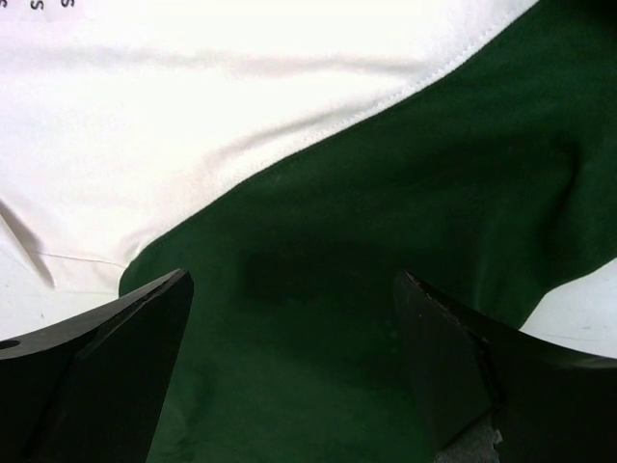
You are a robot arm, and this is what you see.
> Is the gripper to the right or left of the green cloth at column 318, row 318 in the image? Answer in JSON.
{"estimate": "left"}
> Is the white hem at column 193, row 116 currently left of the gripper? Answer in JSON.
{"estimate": true}
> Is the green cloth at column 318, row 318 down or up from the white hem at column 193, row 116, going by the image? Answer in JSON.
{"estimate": "down"}
